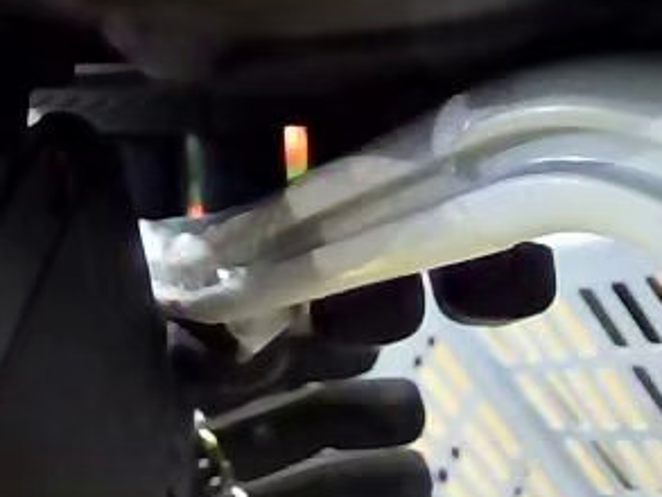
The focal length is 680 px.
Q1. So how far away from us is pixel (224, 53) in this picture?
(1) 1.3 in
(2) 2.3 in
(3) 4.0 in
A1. (2) 2.3 in

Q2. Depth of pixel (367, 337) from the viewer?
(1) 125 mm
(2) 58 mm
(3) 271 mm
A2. (1) 125 mm

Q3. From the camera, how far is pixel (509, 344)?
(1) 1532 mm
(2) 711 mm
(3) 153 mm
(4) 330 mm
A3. (4) 330 mm

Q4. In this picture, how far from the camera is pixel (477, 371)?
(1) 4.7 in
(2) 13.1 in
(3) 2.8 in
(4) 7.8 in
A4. (2) 13.1 in

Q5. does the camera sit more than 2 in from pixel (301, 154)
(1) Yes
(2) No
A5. (1) Yes

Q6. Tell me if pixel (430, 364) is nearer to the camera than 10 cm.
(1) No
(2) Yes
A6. (1) No

